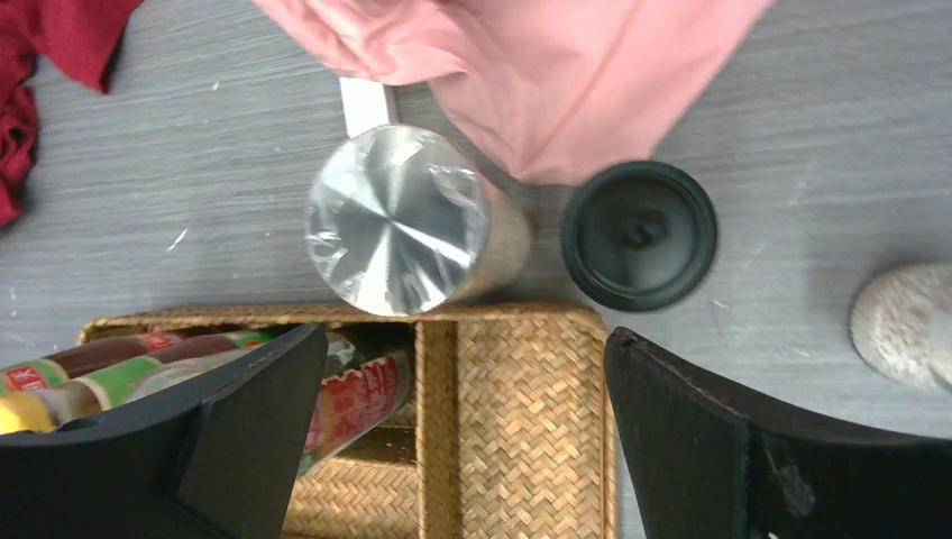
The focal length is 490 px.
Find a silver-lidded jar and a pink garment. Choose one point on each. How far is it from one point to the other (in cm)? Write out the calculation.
Silver-lidded jar: pixel (418, 235), depth: about 16.7 cm
Pink garment: pixel (566, 79), depth: about 29.2 cm
Offset in the image plane: about 12.9 cm
Depth offset = 29.2 - 16.7 = 12.5 cm
Total distance = sqrt(offset in the image plane^2 + depth offset^2) = sqrt(12.9^2 + 12.5^2) = 18.0 cm
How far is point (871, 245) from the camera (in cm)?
26.4
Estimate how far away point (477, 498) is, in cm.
32.1
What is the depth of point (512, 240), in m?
0.235
